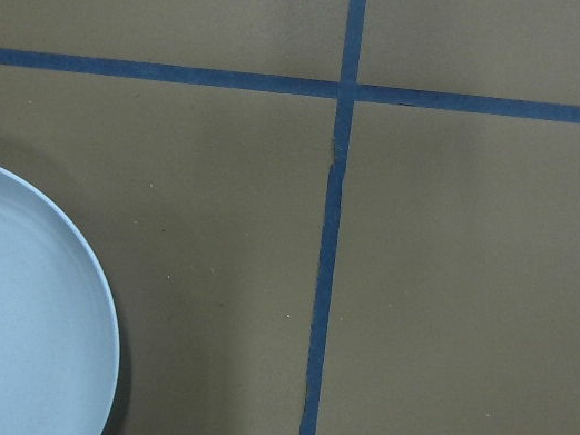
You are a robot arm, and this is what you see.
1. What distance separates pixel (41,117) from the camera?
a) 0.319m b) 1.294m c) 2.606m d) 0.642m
a) 0.319m
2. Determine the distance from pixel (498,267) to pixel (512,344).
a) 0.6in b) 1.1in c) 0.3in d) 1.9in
d) 1.9in
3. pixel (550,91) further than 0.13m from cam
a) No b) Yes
b) Yes
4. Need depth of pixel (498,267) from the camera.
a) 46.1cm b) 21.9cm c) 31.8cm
c) 31.8cm
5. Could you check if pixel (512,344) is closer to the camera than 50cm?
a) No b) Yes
b) Yes
